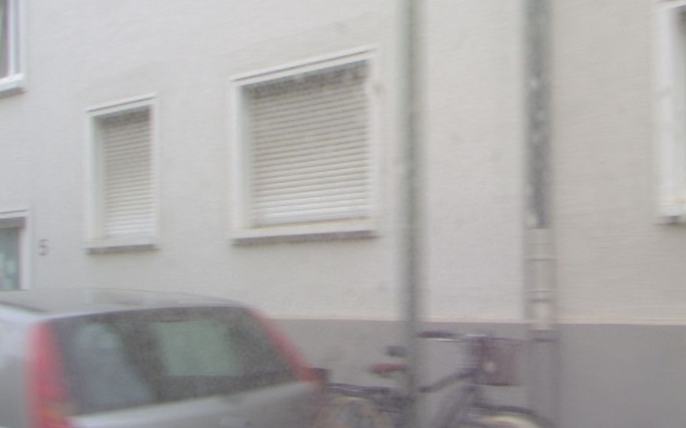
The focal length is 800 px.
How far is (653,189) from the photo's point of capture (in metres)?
5.59

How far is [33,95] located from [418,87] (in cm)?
737

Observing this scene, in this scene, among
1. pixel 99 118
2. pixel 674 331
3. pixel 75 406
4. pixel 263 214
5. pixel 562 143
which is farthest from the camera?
pixel 99 118

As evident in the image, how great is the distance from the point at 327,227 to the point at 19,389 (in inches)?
172

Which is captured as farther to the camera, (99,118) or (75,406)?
(99,118)

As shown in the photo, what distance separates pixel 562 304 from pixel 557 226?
59 cm

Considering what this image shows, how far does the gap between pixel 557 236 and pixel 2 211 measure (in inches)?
312

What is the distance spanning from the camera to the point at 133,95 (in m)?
9.37

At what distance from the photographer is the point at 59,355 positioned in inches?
128

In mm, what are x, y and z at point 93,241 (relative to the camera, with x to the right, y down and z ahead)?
(-2767, 325, 9577)

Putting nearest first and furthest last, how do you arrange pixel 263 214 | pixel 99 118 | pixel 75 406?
1. pixel 75 406
2. pixel 263 214
3. pixel 99 118

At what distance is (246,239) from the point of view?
8022mm

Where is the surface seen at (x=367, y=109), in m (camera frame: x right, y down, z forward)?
(0.26, -0.90, 7.37)

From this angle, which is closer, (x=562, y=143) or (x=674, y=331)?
(x=674, y=331)

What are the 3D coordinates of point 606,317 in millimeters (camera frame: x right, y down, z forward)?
(1999, 739, 5760)

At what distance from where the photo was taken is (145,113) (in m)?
9.46

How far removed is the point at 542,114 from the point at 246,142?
3311mm

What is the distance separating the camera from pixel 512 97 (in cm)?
620

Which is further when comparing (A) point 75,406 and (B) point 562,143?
(B) point 562,143

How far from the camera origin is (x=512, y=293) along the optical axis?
6.10 meters

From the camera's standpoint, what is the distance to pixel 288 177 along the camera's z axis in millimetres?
7966

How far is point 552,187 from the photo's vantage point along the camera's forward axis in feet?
20.1

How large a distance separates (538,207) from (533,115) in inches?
27.7
